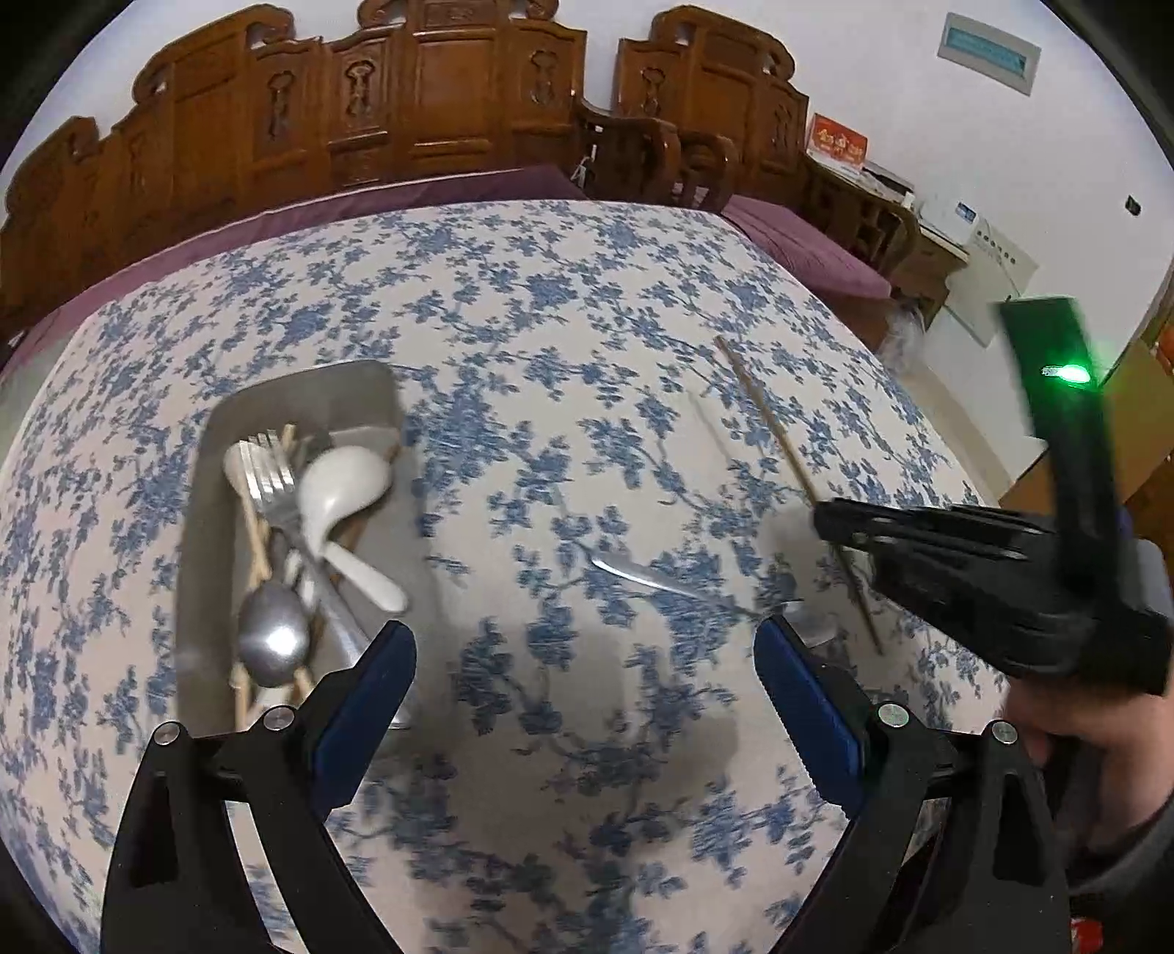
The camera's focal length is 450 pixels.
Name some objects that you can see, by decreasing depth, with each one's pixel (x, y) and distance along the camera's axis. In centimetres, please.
gray plastic tray: [354, 402], 24.6 cm
metal spoon: [814, 630], 23.3 cm
white plastic spoon: [342, 481], 21.4 cm
metal fork: [270, 480], 21.2 cm
metal spoon: [274, 638], 17.0 cm

